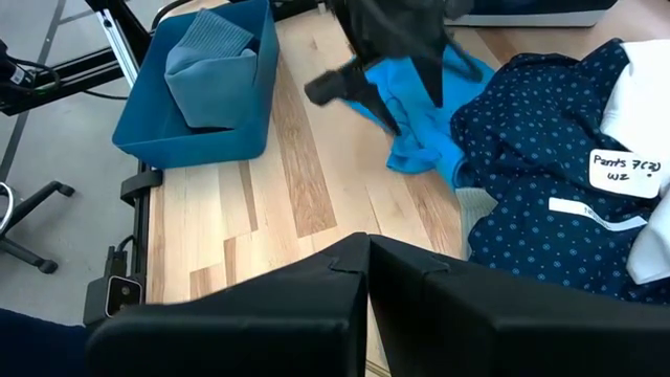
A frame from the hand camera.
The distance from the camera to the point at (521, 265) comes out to 27.7 centimeters.
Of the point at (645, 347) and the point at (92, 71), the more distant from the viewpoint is the point at (92, 71).
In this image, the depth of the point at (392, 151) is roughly 39.8 centimeters.
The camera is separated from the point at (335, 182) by 40.5 centimeters.
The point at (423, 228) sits 35.6 centimeters from the camera.
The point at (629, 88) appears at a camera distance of 31.2 centimeters.
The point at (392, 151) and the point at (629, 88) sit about 22.9 centimeters from each other.
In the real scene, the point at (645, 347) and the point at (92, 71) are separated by 75.3 centimeters, point to point.
